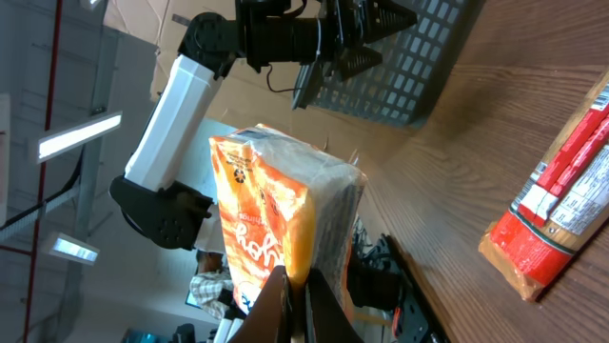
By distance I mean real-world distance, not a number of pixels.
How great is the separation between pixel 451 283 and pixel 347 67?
0.349 metres

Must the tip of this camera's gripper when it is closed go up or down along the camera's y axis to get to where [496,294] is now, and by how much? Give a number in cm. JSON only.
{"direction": "down", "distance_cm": 11.1}

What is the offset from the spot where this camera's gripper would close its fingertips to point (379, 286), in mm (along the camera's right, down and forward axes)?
(125, 152, 402)

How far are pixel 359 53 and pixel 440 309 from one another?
1.289 ft

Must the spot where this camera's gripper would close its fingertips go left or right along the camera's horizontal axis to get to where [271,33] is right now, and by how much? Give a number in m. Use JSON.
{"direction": "left", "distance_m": 0.037}

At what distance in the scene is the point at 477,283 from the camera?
39.0cm

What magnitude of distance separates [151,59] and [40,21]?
2.954 ft

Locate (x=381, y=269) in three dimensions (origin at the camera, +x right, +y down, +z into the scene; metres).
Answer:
(0.145, 0.181, 0.563)

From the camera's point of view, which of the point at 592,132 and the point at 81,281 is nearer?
the point at 592,132

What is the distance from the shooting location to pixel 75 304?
383.5cm

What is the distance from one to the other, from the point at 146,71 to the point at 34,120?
1.110 m

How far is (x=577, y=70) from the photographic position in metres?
0.356

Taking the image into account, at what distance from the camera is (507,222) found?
341 millimetres

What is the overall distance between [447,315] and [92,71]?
3.629 metres

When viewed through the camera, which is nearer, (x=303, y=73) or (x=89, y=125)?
(x=303, y=73)

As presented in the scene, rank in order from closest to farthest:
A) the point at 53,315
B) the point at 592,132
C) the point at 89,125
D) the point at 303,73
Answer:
the point at 592,132, the point at 303,73, the point at 89,125, the point at 53,315

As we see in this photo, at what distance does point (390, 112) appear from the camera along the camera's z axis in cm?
63.3

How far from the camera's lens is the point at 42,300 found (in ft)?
11.431

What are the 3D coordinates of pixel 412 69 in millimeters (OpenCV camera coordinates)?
(215, -196, 596)

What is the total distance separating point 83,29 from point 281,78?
116.94 inches

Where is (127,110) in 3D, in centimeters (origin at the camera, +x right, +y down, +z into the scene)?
(-188.7, -65.1, 331.3)

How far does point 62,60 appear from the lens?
9.597 feet

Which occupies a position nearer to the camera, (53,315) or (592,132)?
(592,132)

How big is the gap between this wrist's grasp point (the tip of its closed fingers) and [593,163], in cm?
31.8

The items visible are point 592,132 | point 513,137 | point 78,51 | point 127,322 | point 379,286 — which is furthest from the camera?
point 127,322

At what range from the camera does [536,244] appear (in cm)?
30.0

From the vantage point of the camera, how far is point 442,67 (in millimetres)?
607
